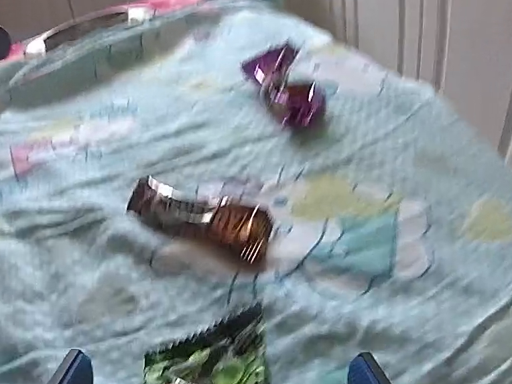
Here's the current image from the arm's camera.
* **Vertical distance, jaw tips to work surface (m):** 0.021
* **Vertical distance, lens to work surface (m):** 0.140
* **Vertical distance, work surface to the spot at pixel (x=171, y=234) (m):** 0.000
